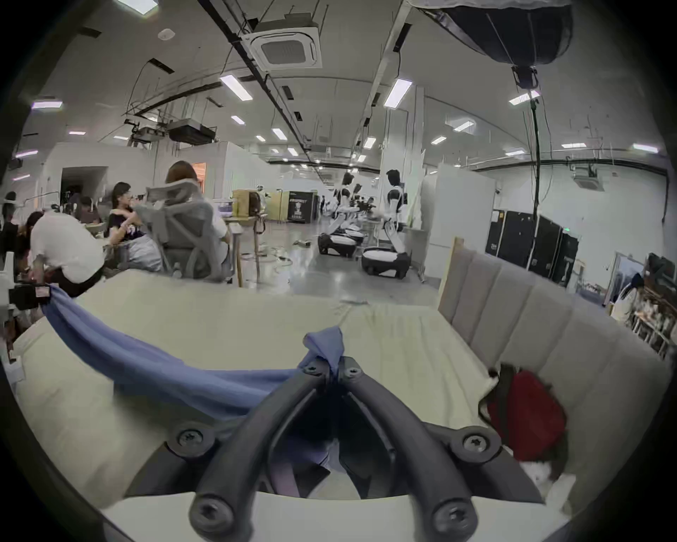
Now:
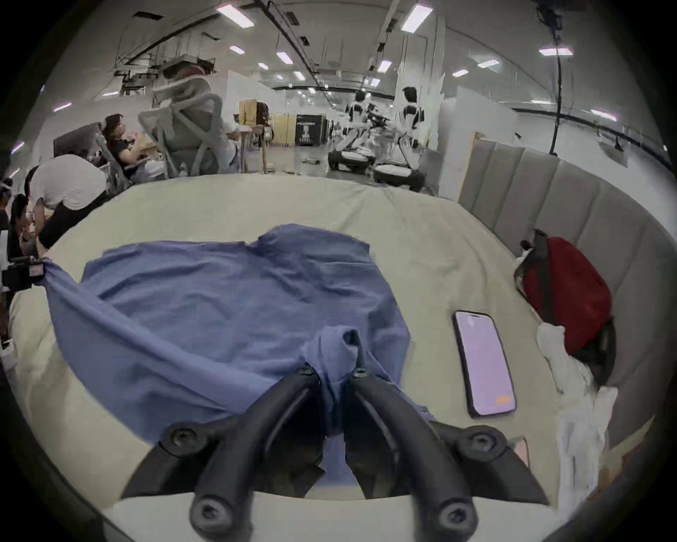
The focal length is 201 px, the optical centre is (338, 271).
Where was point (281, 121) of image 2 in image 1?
[274, 198]
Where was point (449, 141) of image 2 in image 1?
[432, 222]
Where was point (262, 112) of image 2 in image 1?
[254, 203]
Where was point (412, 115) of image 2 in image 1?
[396, 199]
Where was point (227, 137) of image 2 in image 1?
[219, 240]
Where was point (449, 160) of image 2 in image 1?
[433, 240]
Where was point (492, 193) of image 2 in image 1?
[468, 306]
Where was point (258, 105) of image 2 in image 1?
[250, 196]
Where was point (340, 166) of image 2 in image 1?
[329, 250]
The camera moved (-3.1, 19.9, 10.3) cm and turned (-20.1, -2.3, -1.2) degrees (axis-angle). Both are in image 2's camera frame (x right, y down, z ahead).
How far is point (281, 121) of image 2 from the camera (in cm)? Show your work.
In image 1: (274, 198)
Lens distortion: too large to triangulate
Depth: about 529.1 cm
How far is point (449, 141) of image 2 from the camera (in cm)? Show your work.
In image 1: (432, 222)
Lens distortion: too large to triangulate
Depth: about 206.3 cm
